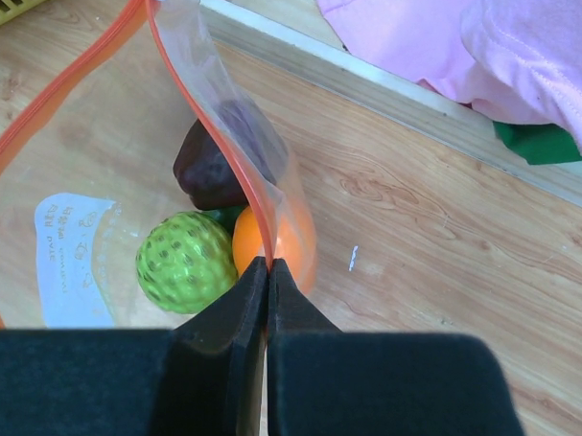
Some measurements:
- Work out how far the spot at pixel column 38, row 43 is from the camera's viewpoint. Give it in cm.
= 40
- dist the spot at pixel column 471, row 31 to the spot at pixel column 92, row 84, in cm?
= 37
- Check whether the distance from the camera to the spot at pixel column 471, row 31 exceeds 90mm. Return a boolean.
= true
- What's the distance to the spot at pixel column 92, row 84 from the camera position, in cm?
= 39
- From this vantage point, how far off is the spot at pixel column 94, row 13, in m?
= 0.40
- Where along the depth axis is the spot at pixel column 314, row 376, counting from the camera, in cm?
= 3
